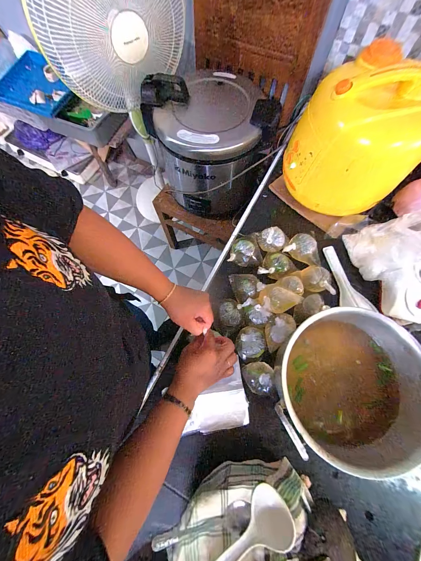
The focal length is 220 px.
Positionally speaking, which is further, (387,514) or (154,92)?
(154,92)

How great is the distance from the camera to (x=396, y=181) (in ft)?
1.679

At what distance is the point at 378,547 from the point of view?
421 mm

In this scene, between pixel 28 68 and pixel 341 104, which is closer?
pixel 341 104

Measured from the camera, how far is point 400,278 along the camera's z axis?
20.20 inches

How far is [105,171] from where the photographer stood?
1.638 meters

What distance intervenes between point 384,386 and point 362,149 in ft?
1.579

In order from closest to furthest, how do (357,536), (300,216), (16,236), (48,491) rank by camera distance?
(48,491)
(16,236)
(357,536)
(300,216)

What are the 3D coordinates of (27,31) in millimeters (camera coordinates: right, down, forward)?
(-899, -1222, 1100)

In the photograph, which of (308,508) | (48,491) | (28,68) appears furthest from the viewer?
(28,68)

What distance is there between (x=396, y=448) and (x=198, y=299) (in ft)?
1.409

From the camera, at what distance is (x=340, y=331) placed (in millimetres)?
504

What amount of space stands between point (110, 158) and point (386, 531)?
7.134ft

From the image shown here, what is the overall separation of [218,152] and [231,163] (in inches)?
2.11

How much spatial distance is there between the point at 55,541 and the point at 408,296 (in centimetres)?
68.1

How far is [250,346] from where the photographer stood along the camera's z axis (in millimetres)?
509

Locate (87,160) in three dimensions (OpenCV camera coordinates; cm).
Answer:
(-87.4, -84.8, 158.3)

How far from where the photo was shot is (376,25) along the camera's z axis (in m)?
0.604

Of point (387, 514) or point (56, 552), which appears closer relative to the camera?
point (56, 552)

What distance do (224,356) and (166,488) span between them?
1.040ft

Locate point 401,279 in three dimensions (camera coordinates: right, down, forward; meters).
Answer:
(0.437, -0.003, 0.512)

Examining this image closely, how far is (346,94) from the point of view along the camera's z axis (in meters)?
0.445

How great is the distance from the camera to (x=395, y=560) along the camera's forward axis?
1.347 ft
